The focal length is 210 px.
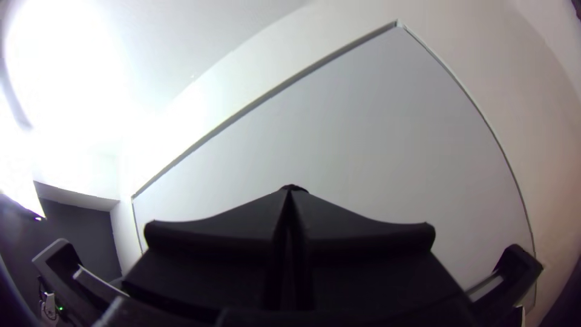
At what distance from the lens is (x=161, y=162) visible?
0.999 m

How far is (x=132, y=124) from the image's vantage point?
44.11 inches

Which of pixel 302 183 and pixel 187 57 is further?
pixel 187 57

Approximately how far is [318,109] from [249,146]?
308 mm

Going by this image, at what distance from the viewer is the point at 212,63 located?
1029 millimetres

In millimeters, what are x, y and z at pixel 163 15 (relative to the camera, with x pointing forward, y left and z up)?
(700, 592, 571)

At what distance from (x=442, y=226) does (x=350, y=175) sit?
1.216 feet

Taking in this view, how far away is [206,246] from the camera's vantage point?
0.037 m

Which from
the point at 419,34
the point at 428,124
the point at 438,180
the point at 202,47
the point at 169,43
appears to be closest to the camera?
the point at 438,180

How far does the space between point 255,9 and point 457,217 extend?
1203 millimetres

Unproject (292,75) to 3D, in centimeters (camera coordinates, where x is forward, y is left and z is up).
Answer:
(82.4, -0.4, 25.9)

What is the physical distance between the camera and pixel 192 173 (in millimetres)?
902

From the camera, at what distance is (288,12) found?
0.931m

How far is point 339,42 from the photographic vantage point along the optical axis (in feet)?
2.606

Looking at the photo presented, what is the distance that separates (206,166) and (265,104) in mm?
389

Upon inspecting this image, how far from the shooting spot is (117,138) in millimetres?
1154

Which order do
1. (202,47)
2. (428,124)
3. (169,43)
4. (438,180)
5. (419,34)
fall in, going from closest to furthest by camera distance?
1. (438,180)
2. (428,124)
3. (419,34)
4. (169,43)
5. (202,47)

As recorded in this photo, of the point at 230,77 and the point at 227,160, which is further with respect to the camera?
the point at 230,77

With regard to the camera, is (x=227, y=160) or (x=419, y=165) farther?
(x=227, y=160)

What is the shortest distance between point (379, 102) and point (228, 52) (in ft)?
2.621

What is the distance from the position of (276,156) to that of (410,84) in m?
0.571

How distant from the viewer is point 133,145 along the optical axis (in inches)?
47.29

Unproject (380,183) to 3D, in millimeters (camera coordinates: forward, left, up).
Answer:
(612, -287, -144)
